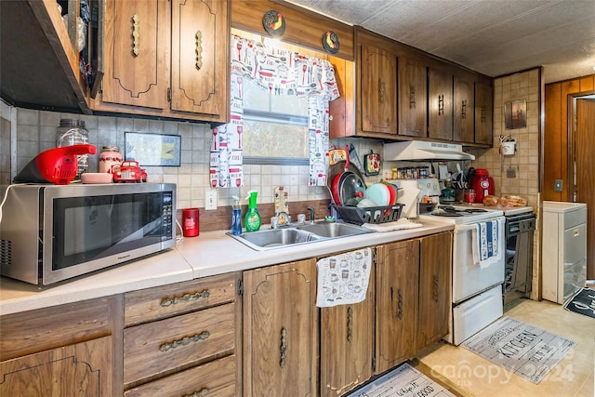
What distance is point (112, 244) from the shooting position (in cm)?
106

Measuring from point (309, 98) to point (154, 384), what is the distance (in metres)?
1.88

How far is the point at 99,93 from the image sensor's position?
1.23m

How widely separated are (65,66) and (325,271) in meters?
1.29

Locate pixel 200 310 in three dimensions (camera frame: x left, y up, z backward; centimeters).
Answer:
(38, -44, -112)

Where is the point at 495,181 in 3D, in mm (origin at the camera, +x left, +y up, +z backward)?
(-2235, 188, -3215)

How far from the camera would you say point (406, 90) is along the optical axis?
233 centimetres

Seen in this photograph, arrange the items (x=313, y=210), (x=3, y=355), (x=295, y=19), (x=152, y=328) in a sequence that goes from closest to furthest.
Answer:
1. (x=3, y=355)
2. (x=152, y=328)
3. (x=295, y=19)
4. (x=313, y=210)

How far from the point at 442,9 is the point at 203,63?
1.58 meters

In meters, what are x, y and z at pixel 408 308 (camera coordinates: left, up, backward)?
(-0.71, -0.71, -1.84)

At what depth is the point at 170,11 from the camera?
1.36 metres

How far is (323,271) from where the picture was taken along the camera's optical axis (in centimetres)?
145

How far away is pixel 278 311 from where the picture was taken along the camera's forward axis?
52.2 inches

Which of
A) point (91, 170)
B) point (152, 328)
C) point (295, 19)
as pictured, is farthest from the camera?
point (295, 19)

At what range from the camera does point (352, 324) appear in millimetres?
1574

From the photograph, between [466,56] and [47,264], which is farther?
[466,56]

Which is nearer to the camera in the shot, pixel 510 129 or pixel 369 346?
pixel 369 346

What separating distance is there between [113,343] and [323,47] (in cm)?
191

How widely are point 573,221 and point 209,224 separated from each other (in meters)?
3.55

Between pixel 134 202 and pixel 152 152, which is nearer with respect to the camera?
pixel 134 202

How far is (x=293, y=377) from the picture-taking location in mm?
1378

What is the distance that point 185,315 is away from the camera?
109cm

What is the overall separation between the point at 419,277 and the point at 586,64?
2.94 metres
